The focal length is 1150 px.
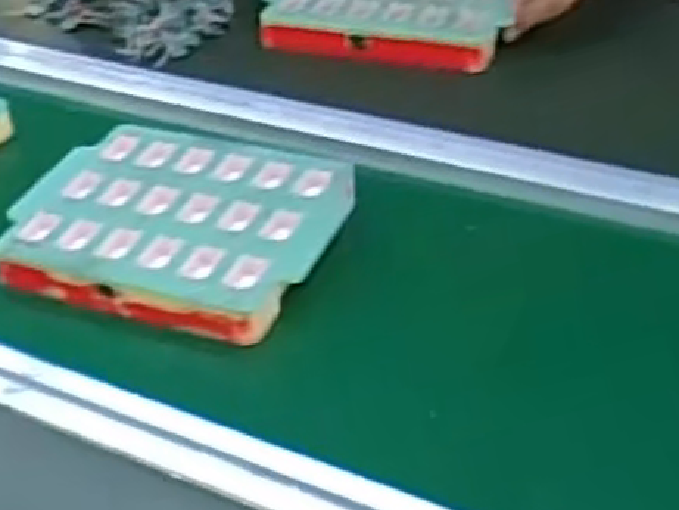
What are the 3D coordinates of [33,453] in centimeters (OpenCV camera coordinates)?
(-17.4, 11.3, 64.3)

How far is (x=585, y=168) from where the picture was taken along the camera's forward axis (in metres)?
0.843

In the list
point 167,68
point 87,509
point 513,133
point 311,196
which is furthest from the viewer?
point 513,133

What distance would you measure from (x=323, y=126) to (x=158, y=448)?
13.66 inches

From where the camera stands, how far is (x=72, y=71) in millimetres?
1033

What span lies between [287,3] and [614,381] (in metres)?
0.432

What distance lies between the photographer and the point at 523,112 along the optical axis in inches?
48.95

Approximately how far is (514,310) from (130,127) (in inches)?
12.77

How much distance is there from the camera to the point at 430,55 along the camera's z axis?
3.216 ft

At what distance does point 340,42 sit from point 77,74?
0.244 m

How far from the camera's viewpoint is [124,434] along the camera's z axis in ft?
2.135

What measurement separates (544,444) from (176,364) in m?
0.285

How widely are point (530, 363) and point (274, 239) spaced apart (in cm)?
22.0

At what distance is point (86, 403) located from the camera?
66.8 cm

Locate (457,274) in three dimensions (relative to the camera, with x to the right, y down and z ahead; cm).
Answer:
(8.1, 1.4, 81.2)

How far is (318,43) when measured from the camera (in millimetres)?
1006

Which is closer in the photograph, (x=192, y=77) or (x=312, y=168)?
(x=312, y=168)

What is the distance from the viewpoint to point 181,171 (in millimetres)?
837

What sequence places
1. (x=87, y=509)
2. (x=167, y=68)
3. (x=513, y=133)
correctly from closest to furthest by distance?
(x=87, y=509) → (x=167, y=68) → (x=513, y=133)

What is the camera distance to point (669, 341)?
84.0 cm

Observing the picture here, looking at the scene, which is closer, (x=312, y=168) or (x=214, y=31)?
(x=312, y=168)

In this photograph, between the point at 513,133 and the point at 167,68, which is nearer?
the point at 167,68

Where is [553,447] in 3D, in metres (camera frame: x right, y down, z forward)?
(0.158, 0.144, 0.879)
